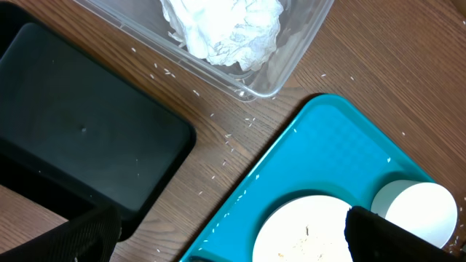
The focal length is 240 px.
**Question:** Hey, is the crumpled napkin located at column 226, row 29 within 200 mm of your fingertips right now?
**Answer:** no

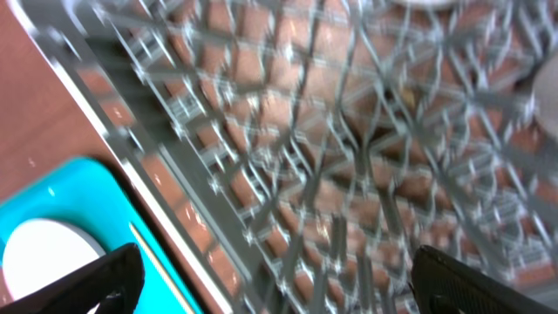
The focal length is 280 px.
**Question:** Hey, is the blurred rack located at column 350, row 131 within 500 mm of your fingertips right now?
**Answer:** yes

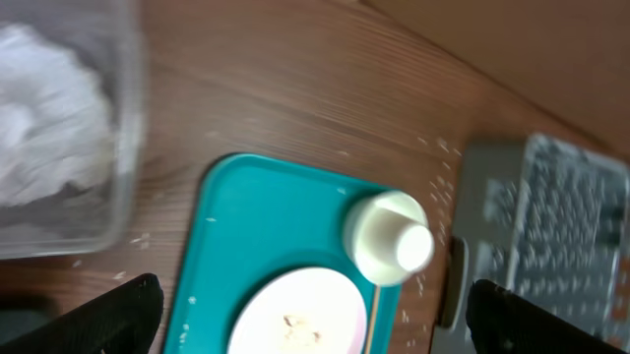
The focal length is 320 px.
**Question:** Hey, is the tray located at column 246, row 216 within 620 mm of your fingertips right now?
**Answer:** yes

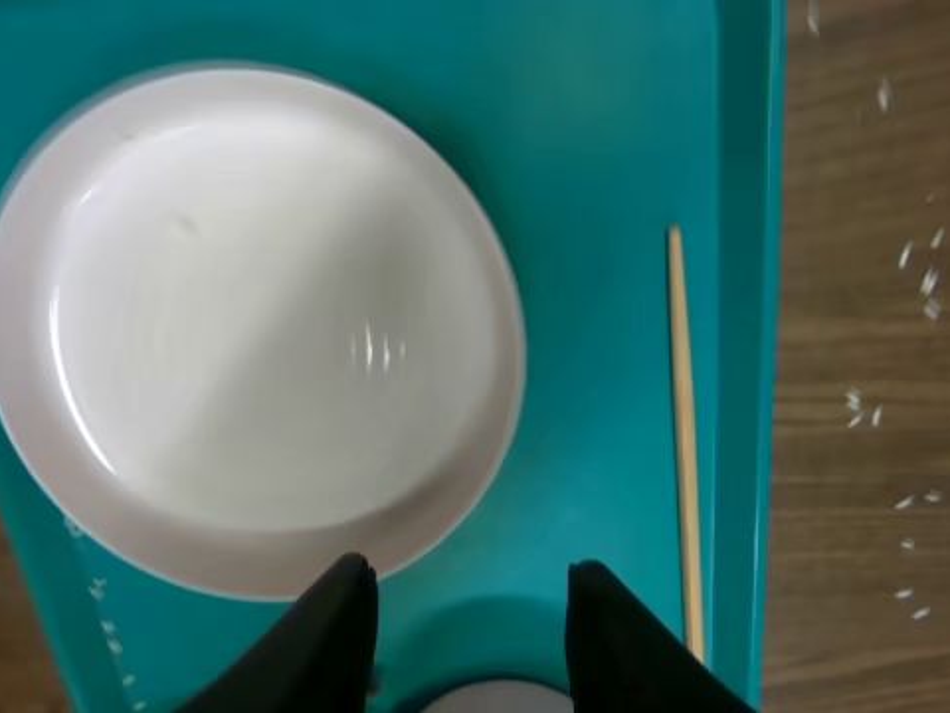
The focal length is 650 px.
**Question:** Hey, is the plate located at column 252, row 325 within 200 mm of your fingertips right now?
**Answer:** yes

